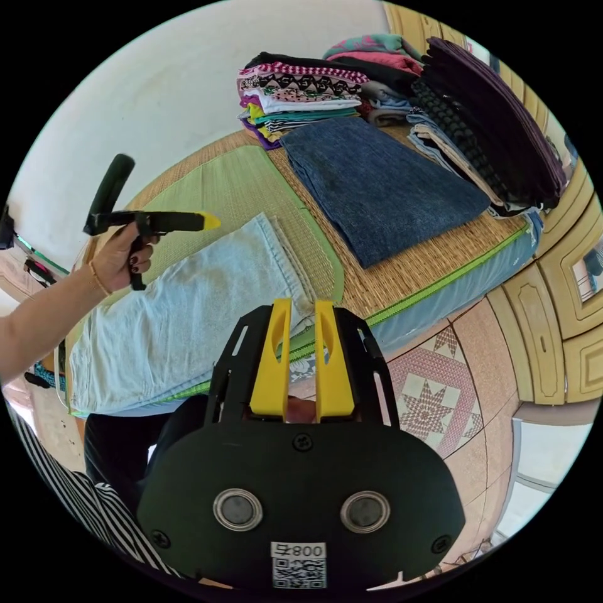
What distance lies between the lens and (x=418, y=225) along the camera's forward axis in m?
0.231

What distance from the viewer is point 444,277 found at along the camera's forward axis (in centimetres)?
23.7

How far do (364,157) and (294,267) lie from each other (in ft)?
1.060

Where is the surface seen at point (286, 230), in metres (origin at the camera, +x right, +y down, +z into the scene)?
(-0.030, -0.145, 0.319)

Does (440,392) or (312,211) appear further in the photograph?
(440,392)

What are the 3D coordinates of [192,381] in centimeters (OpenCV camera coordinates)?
(-18.3, 12.5, 24.3)

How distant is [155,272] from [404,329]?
582 mm

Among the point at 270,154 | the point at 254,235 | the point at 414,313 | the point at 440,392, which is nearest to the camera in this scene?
the point at 414,313

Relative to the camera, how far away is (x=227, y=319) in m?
0.273

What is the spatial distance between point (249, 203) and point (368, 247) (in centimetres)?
30.6

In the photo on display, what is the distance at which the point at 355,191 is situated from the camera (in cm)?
28.3

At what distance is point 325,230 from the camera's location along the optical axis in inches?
12.23

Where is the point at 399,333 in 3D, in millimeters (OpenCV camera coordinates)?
(174, 49, 285)

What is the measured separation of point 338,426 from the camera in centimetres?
4.9

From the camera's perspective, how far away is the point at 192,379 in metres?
0.244

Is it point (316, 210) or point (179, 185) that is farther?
point (179, 185)

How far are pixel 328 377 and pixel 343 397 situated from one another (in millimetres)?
11

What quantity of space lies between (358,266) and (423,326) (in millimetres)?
196

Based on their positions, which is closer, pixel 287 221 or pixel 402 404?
pixel 287 221

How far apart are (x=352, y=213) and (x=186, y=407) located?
1.418ft

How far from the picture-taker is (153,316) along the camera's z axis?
0.306m

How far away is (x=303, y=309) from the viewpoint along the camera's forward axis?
0.801ft

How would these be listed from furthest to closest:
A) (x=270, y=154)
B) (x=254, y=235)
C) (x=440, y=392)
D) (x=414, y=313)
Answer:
(x=440, y=392) → (x=270, y=154) → (x=254, y=235) → (x=414, y=313)
